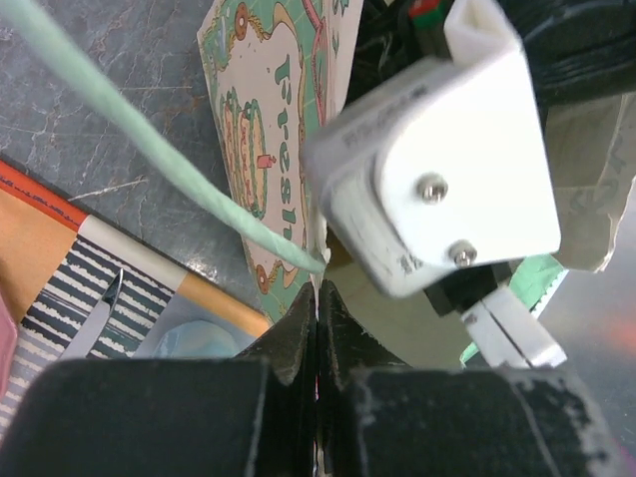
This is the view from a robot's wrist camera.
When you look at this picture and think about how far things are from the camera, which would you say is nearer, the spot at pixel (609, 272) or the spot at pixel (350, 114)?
Depth-wise, of the spot at pixel (609, 272) and the spot at pixel (350, 114), the nearer is the spot at pixel (350, 114).
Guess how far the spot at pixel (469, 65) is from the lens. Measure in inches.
Measured from the camera, the spot at pixel (469, 65) is 2.9 in away.
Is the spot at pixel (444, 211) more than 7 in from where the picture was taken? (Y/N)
N
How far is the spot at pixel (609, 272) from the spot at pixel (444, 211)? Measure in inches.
Measured in 3D, the distance from the spot at pixel (609, 272) to the spot at pixel (444, 211) is 19.7 in.
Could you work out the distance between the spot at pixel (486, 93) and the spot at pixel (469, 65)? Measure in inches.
The Euclidean distance from the spot at pixel (486, 93) to the spot at pixel (469, 65) measures 0.3 in.
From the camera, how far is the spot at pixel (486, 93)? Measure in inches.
The camera is separated from the spot at pixel (486, 93) by 2.7 in.
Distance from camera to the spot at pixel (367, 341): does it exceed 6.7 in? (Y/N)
N
